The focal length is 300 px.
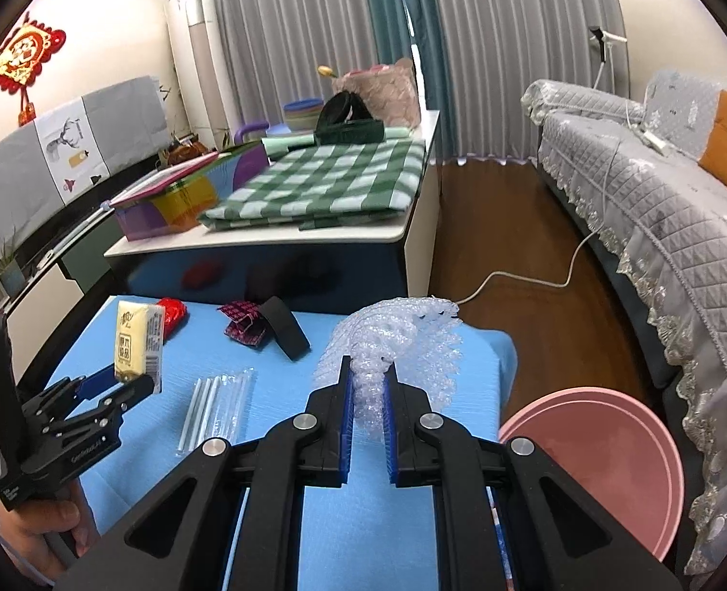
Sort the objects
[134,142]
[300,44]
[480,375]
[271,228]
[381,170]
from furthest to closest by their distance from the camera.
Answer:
[300,44] → [134,142] → [381,170] → [271,228] → [480,375]

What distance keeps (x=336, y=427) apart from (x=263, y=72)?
2427mm

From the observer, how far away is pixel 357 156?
425 mm

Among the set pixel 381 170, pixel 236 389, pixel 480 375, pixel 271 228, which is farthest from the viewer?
pixel 381 170

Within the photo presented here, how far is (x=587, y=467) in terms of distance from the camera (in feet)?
0.846

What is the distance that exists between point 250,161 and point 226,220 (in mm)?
204

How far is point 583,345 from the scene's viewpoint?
1.825ft

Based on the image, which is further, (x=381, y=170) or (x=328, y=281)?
(x=381, y=170)

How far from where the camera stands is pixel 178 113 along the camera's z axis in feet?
4.804

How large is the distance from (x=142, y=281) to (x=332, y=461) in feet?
1.749

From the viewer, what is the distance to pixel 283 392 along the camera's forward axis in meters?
0.262

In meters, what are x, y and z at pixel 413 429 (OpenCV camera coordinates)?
(0.014, 0.037, 0.076)

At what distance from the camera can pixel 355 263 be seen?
0.281m

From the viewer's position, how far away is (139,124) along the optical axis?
1.103 m

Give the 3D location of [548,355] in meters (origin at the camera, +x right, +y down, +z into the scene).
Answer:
(0.416, 0.136, 0.565)

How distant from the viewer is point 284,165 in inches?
17.68

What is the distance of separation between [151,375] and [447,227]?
1.058m

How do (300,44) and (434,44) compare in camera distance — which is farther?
(300,44)

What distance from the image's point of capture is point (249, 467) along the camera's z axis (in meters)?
0.063

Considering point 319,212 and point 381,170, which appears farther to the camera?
point 381,170

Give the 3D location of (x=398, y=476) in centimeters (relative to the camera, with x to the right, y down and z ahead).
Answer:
(0.8, 4.5, 6.3)

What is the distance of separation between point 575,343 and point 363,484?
635mm

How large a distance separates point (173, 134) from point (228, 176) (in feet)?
5.505
